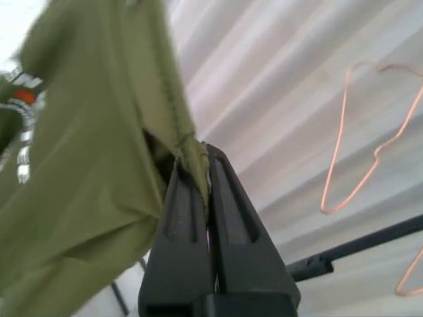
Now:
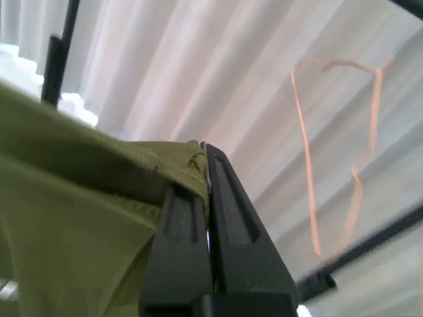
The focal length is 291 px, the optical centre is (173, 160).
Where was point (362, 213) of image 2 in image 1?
hidden
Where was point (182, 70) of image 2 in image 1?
[245, 61]
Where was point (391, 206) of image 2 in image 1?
[414, 243]
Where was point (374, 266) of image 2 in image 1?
[378, 297]
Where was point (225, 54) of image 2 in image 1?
[291, 54]
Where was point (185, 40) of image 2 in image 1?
[255, 33]
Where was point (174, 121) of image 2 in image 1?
[223, 108]
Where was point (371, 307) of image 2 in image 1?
out of view
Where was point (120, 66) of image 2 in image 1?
[188, 44]
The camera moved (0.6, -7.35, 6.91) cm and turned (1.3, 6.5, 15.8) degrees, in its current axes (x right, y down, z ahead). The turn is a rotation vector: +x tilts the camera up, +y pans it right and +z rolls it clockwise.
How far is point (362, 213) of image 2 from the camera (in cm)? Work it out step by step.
Match in image 1: hidden, so can't triangulate
Depth by eye ≈ 102.3 cm
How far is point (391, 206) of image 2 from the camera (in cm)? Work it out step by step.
Match in image 1: (414, 243)
Lens distortion: too large to triangulate
Depth by eye ≈ 96.7 cm
